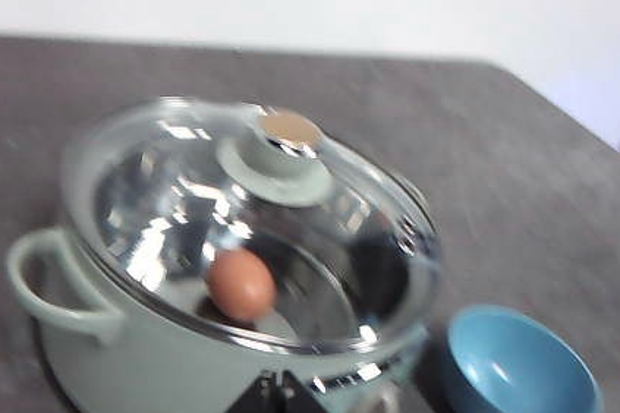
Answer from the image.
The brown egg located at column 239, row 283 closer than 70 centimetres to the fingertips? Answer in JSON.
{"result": true}

